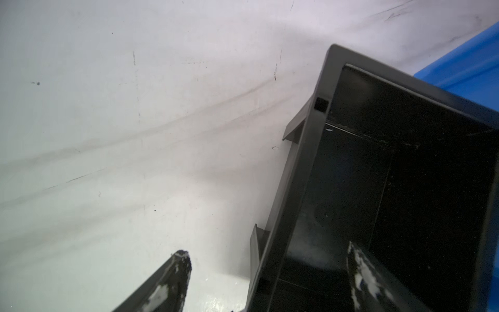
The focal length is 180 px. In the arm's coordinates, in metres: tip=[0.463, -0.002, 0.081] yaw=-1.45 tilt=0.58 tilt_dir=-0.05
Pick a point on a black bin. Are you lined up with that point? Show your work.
Black bin: pixel (388, 181)
Where the gripper would land: (258, 256)
Gap right in the picture ≈ 0.130 m
Gap up in the picture ≈ 0.035 m
Picture right, in the arm's axes = (cos(yaw), sin(yaw)) = (cos(-1.45), sin(-1.45)) = (0.121, -0.993)
Picture up, in the arm's axes = (-sin(yaw), cos(yaw)) = (0.993, 0.121)
Move = gap right × picture right + gap up × picture up = 0.130 × (0.121, -0.993) + 0.035 × (0.993, 0.121) = (0.050, -0.125) m
New position = tip + move = (0.463, -0.002) + (0.050, -0.125) = (0.513, -0.127) m
Distance to move = √(0.050² + (-0.125)²) = 0.135 m
Lined up (within 0.02 m)? 0.135 ≥ 0.02, so no
